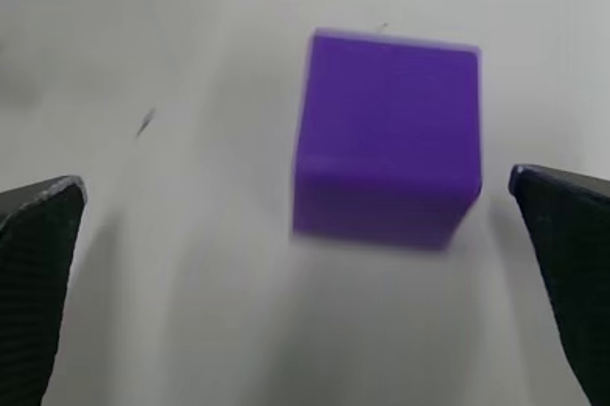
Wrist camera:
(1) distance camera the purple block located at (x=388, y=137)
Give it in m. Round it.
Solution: around 0.09 m
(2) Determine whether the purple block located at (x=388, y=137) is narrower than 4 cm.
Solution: yes
